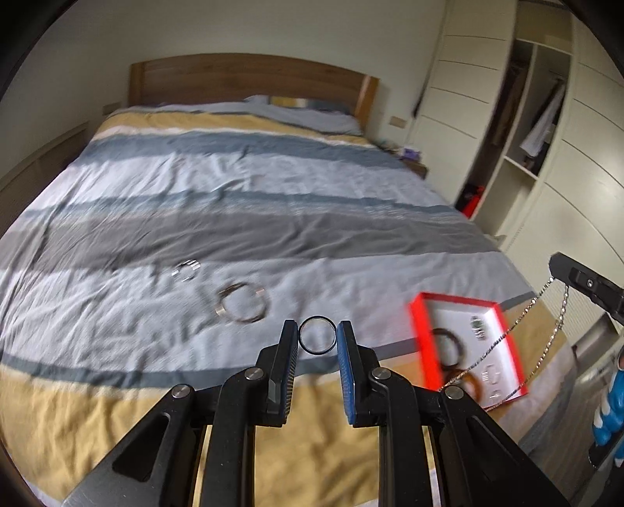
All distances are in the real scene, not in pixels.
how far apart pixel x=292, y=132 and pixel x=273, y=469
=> 136.2 cm
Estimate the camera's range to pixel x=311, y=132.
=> 124.7 cm
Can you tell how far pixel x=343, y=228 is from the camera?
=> 52.6 cm
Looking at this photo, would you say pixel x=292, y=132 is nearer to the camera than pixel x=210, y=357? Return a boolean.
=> false
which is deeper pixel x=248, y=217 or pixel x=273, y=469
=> pixel x=248, y=217
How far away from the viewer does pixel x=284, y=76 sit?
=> 128.0 cm
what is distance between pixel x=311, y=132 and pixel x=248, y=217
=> 102.2 cm
